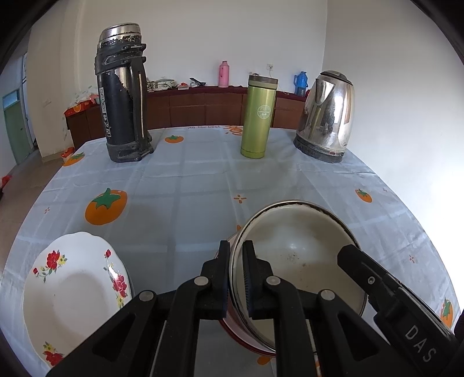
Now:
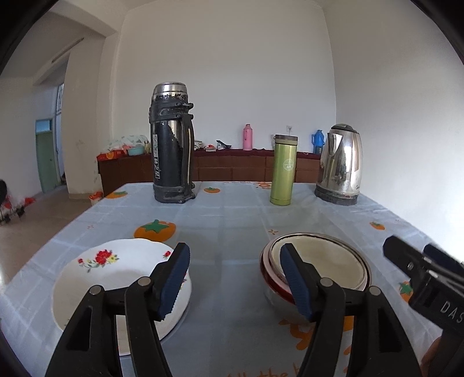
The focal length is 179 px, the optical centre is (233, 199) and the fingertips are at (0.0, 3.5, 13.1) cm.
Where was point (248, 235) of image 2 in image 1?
[209, 204]
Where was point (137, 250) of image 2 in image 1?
[80, 248]
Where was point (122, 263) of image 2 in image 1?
[71, 264]
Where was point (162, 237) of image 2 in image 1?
[112, 214]
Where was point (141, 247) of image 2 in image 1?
[84, 245]
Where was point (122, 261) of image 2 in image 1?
[70, 262]
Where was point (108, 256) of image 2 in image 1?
[57, 258]
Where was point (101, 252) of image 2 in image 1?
[50, 255]
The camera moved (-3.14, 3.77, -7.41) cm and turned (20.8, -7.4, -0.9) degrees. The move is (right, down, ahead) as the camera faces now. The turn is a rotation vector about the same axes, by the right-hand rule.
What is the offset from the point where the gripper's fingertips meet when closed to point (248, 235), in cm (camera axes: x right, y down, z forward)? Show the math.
In image 1: (209, 204)
Lens distortion: small
Corrected for the turn = (209, 204) rotated by (-20.8, 7.4, 0.9) degrees = (231, 272)
Shift in y = 272 - 235 = 37 px
Pixels from centre = 272 - 199 = 73 px
Depth = (focal length * move down - pixels from centre * move ahead) / shift = (179 * 3.77 - 73 * (-7.41)) / 37 = (674.83 - (-540.93)) / 37 = 1215.76 / 37 = 32.9 cm
Right of the camera = (x - centre x) * depth / focal length = (248 - 233) * 32.9 / 179 = 2.8 cm
Down from the camera = (y - centre y) * depth / focal length = (235 - 199) * 32.9 / 179 = 6.6 cm
From the fingertips = (right, down, depth) - fingertips = (2.8, 6.6, 32.9) - (0.0, 3.5, 13.1) = (2.8, 3.1, 19.8) cm
Between the fingers? no
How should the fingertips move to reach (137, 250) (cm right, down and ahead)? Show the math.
In image 1: (80, 248)
Lens distortion: too large to triangulate
Estimated depth: about 21.9 cm
Right of the camera: about -13.7 cm
Down from the camera: about 7.2 cm
From the fingertips = (right, down, depth) - fingertips = (-13.7, 7.2, 21.9) - (0.0, 3.5, 13.1) = (-13.7, 3.7, 8.8) cm
Between the fingers? no
